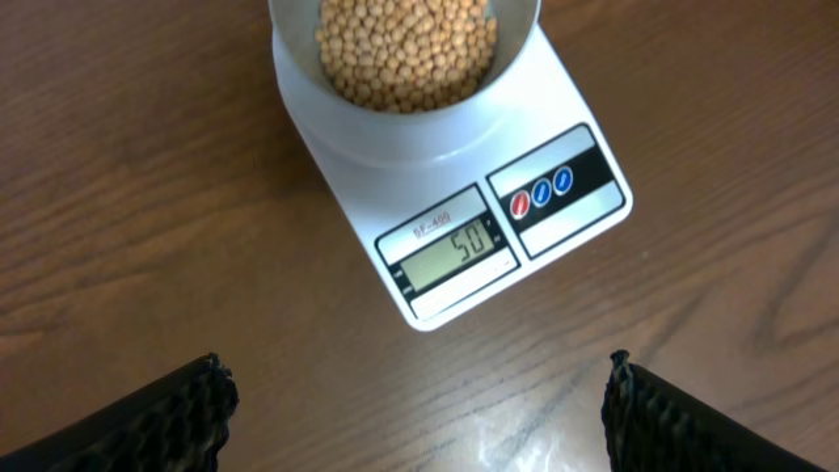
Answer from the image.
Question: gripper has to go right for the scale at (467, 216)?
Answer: Yes

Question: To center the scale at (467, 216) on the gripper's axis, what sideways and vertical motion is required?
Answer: 26 millimeters right; 25 millimeters down

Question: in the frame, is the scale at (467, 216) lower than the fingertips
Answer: No

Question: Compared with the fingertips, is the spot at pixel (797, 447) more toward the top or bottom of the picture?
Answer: Bottom

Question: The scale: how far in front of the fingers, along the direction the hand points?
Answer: 153 millimeters

